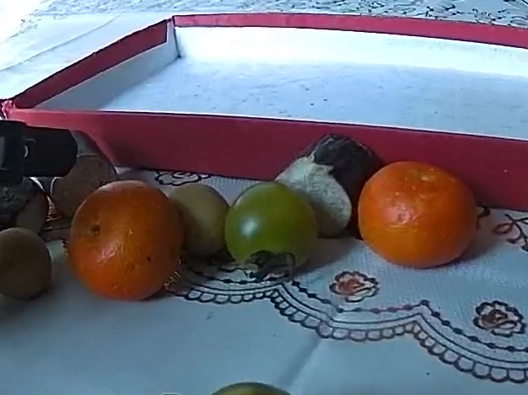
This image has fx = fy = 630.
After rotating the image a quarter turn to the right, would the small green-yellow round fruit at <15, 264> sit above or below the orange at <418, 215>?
above
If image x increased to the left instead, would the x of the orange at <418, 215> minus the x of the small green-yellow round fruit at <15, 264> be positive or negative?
negative
